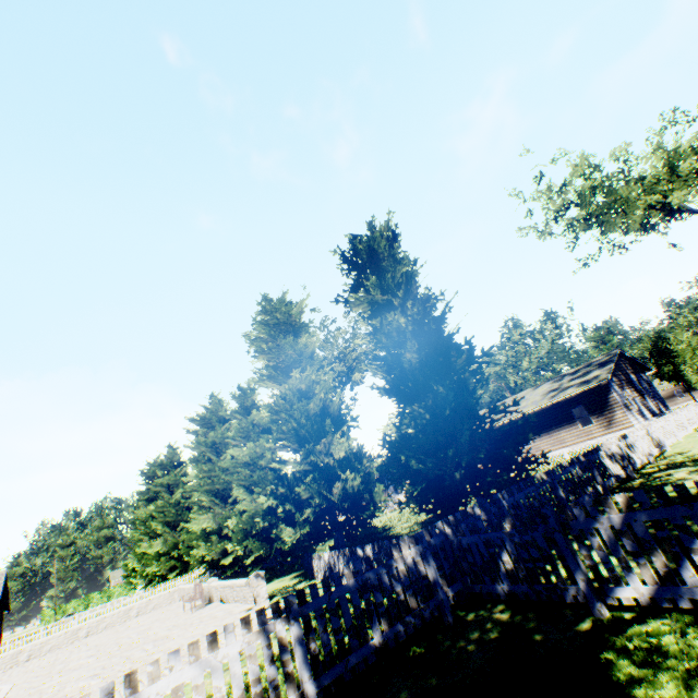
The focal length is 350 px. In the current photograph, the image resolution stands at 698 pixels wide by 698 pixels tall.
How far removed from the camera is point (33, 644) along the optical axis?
62.1 feet

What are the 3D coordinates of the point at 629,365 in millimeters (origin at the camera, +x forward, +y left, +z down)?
(29438, -23688, 1426)

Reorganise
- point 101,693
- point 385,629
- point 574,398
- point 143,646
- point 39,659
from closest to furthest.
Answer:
point 101,693 < point 385,629 < point 143,646 < point 39,659 < point 574,398

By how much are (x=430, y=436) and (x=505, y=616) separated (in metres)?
5.82

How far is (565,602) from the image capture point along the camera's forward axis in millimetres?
5281

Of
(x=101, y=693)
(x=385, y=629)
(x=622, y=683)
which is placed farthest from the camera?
(x=385, y=629)

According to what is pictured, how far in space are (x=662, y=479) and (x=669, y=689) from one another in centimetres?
1020

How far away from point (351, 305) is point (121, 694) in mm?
12127

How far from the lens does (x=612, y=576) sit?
14.8 feet

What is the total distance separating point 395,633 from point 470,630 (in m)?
1.19

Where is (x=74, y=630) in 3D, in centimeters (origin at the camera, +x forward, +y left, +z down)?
(1997, 1569, 1613)

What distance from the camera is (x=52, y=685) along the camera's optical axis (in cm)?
1121

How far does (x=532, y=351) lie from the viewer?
54.9 meters

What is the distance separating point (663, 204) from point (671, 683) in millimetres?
28804

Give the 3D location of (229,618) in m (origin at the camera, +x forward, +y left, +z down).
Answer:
(11.99, 4.10, 9.28)

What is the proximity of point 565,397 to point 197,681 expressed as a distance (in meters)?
29.0

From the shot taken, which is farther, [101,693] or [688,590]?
[688,590]

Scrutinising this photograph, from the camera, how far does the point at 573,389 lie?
25.4 metres

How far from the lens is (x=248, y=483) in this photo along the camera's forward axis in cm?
1892

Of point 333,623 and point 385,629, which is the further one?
point 385,629

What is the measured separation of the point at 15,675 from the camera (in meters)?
15.6

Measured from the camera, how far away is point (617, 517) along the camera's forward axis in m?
4.39

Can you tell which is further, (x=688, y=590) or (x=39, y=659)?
(x=39, y=659)
